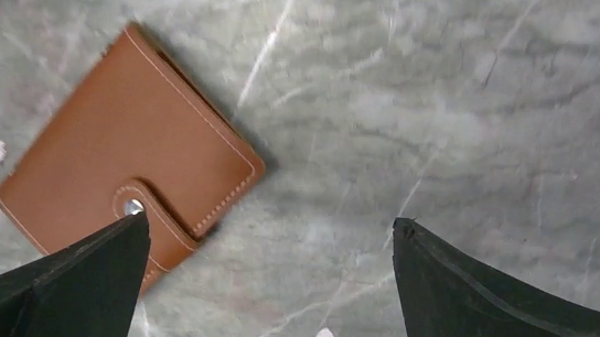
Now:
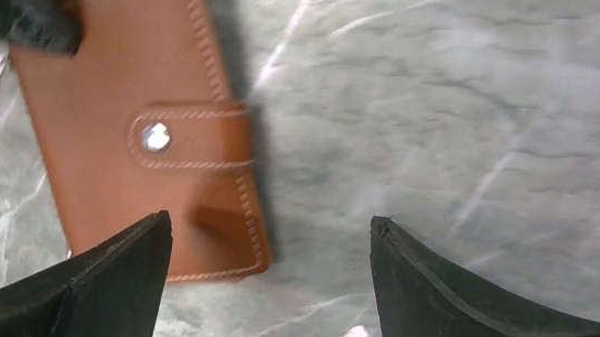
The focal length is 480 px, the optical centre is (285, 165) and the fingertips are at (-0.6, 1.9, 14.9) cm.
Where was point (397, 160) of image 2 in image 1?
[336, 194]
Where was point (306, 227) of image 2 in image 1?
[273, 254]
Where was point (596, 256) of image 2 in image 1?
[491, 250]
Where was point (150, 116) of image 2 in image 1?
[130, 189]
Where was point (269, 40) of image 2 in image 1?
[226, 111]
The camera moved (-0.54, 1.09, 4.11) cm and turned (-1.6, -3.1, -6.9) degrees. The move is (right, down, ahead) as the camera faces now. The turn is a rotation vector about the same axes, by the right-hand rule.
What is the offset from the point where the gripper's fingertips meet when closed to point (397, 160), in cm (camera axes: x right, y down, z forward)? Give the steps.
Same point in image 1: (336, 194)
Lens distortion: small
Corrected for the turn = (336, 194) rotated by (1.6, 3.1, 6.9) degrees = (359, 188)
Parallax in x = 359 − 397 = -38 px
Pixels from centre = 359 − 285 = 74 px
Depth = (focal length × move right − pixels from centre × move ahead) ÷ parallax = (480 × (-0.54) − 74 × 4.11) ÷ (-38) = (-259.2 − 304.14) ÷ (-38) = -563.34 ÷ (-38) = 14.8 cm
Right of the camera = (x − centre x) × depth ÷ focal length = (397 − 285) × 14.8 ÷ 480 = 3.5 cm
Down from the camera = (y − centre y) × depth ÷ focal length = (160 − 165) × 14.8 ÷ 480 = -0.2 cm
Offset = (right, down, depth) − fingertips = (3.5, -0.2, 14.8) − (-0.6, 1.9, 14.9) = (4.1, -2.1, -0.1) cm
Is that point where the fingertips would close? maybe
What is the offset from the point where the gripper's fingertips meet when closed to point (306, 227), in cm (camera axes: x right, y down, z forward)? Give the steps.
Same point in image 1: (273, 254)
Lens distortion: small
Corrected for the turn = (273, 254) rotated by (1.6, 3.1, 6.9) degrees = (289, 240)
Parallax in x = 289 − 306 = -17 px
Pixels from centre = 289 − 285 = 4 px
Depth = (focal length × move right − pixels from centre × move ahead) ÷ parallax = (480 × (-0.54) − 4 × 4.11) ÷ (-17) = (-259.2 − 16.44) ÷ (-17) = -275.64 ÷ (-17) = 16.2 cm
Right of the camera = (x − centre x) × depth ÷ focal length = (306 − 285) × 16.2 ÷ 480 = 0.7 cm
Down from the camera = (y − centre y) × depth ÷ focal length = (227 − 165) × 16.2 ÷ 480 = 2.1 cm
Offset = (right, down, depth) − fingertips = (0.7, 2.1, 16.2) − (-0.6, 1.9, 14.9) = (1.3, 0.2, 1.3) cm
Is that point where the fingertips would close? maybe
